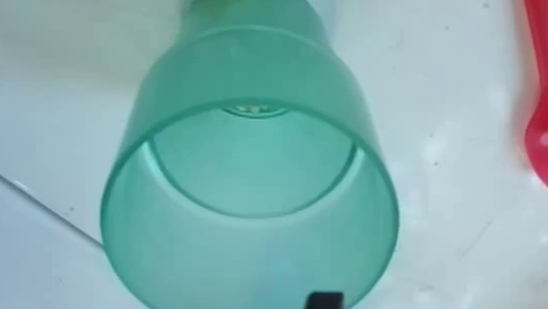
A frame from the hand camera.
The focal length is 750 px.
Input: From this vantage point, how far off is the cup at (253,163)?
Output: approximately 0.30 meters
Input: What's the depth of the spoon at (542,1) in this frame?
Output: approximately 0.33 meters
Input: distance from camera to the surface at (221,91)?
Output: approximately 0.21 meters
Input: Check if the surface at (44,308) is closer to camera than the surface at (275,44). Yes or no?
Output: no
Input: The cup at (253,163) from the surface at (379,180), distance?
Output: approximately 0.08 meters
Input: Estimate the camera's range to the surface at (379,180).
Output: approximately 0.24 meters
